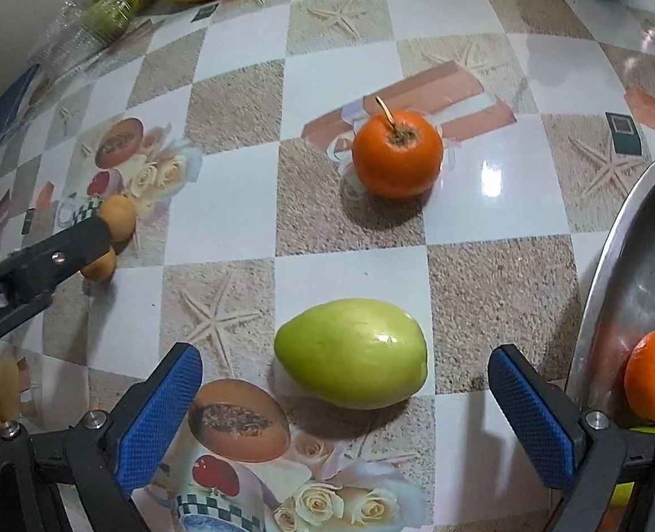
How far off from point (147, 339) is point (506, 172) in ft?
0.65

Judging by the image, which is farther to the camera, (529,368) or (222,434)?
(222,434)

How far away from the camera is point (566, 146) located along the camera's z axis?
0.13 m

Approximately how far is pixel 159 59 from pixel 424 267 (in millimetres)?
255

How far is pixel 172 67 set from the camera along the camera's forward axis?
210 mm

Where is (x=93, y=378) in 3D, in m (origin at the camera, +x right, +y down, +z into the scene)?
(-0.146, 0.072, 0.172)

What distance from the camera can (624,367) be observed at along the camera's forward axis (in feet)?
0.34

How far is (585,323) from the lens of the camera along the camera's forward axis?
8.9 centimetres

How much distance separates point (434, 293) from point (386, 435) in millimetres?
62

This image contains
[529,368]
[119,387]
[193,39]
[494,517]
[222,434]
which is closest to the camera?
[529,368]

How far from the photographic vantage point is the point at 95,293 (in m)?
0.18

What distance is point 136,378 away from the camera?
0.16 metres

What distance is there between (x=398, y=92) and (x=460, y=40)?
0.06m

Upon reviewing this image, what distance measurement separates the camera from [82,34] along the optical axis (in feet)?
0.90

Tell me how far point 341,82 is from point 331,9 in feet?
0.24

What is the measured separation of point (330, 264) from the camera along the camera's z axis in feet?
0.49

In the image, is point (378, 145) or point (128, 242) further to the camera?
point (128, 242)

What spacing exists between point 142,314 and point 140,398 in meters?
0.11

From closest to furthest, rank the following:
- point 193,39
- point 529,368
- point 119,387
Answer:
point 529,368 → point 119,387 → point 193,39

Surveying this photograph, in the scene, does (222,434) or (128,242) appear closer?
(222,434)

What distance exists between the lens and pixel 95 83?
244 millimetres

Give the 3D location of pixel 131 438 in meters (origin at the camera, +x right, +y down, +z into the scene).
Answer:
(-0.047, 0.041, 0.065)

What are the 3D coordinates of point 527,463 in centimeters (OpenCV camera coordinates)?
(8.2, 8.5, 11.0)
